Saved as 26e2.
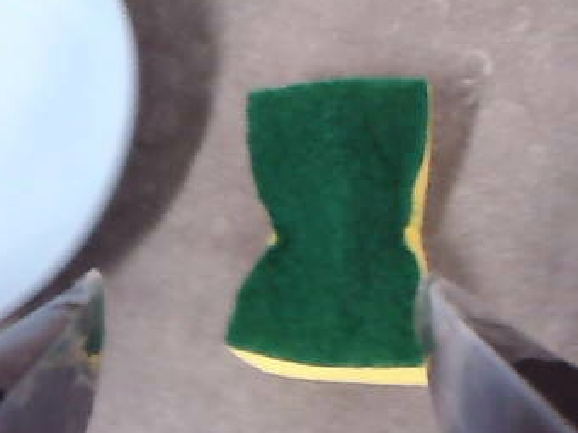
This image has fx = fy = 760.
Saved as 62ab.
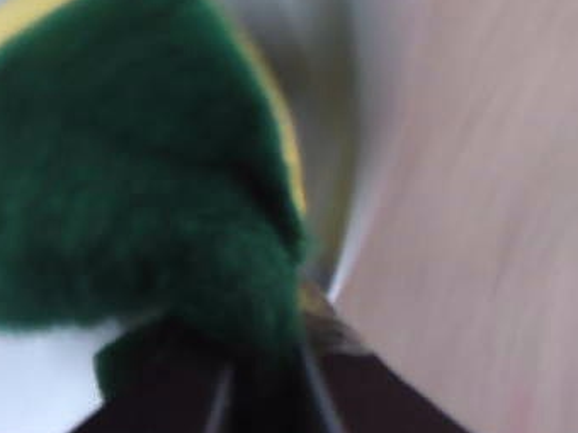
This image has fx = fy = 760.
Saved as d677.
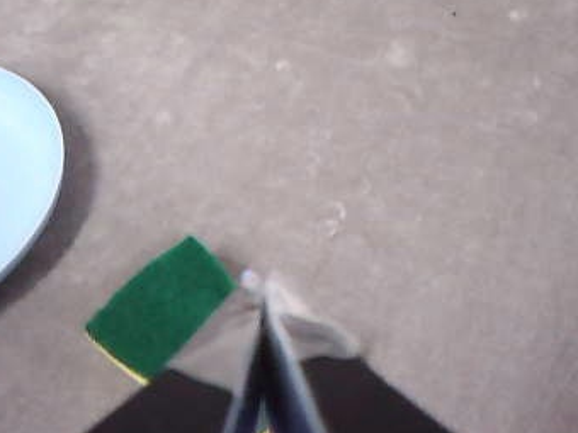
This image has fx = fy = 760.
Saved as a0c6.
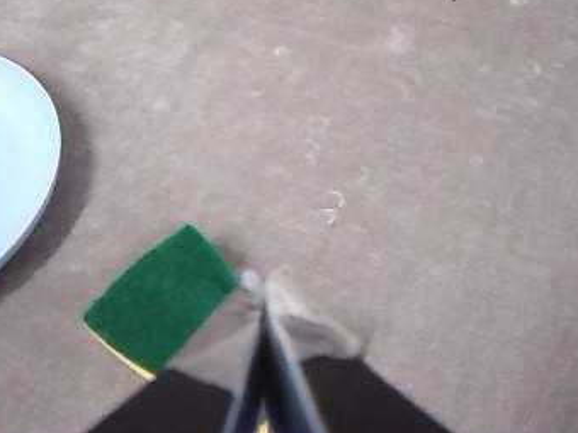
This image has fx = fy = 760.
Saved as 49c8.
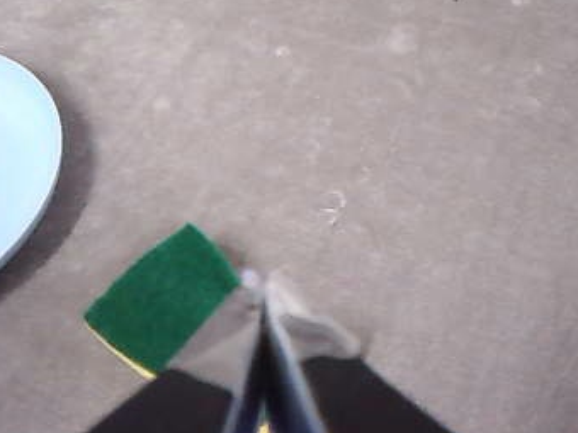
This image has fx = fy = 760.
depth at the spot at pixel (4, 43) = 0.508 meters
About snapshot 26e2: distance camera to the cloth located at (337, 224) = 0.261 meters
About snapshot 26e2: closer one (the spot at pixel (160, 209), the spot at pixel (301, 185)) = The spot at pixel (301, 185)
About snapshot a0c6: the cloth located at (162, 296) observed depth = 0.351 meters
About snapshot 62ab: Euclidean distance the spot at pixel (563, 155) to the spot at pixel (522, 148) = 0.021 meters
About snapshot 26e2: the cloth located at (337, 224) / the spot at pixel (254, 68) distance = 0.100 meters
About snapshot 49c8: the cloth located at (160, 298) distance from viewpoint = 0.351 meters
